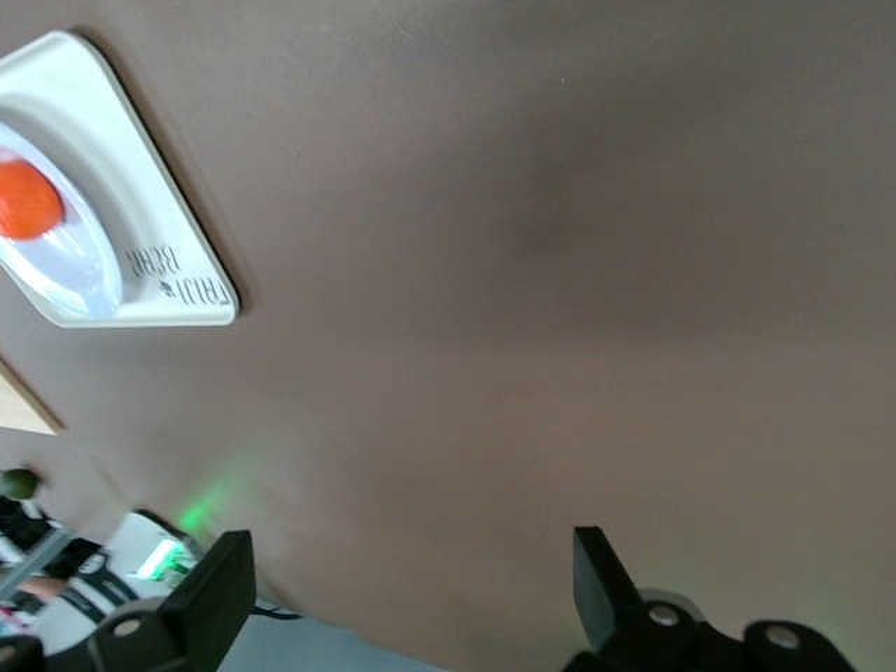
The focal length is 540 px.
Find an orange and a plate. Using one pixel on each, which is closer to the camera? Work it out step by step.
Orange: at (30, 199), depth ~ 51.0 cm
Plate: at (70, 265), depth ~ 61.5 cm
Comparison: 51.0 < 61.5
Closer: orange
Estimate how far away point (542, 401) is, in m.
0.437
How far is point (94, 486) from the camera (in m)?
1.124
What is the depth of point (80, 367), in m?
0.786
